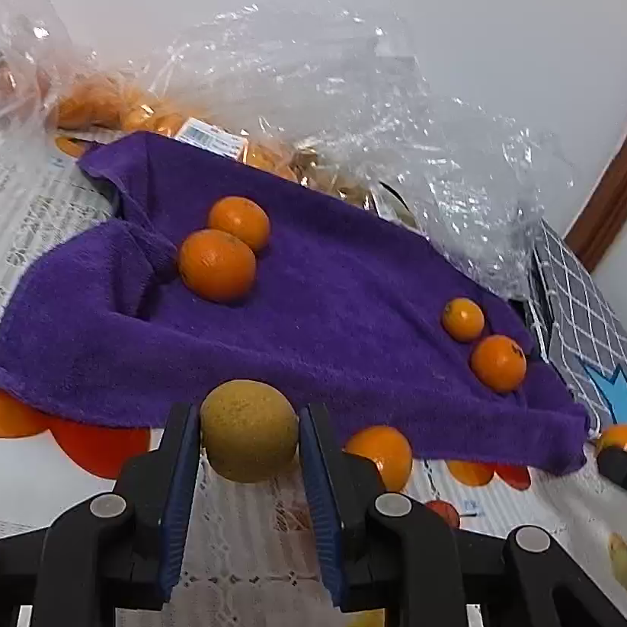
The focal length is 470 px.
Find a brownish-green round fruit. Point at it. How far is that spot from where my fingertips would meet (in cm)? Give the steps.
Where the fingertips would meet: pixel (246, 418), depth ≈ 13.1 cm
Brownish-green round fruit: pixel (248, 430), depth ≈ 11.2 cm
Ahead = object depth − fingertip depth = 11.2 − 13.1 = -1.9 cm
Right of the fingertips ≈ 0.1 cm
Down from the fingertips ≈ -0.2 cm
Total distance = √(ahead² + right² + down²) = √((-1.9)² + 0.1² + (-0.2)²) = 1.9 cm
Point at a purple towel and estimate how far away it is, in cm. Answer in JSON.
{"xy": [332, 318], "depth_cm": 28.9}
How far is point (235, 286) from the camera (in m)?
0.241
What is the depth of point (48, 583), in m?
0.057
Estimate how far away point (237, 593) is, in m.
0.134
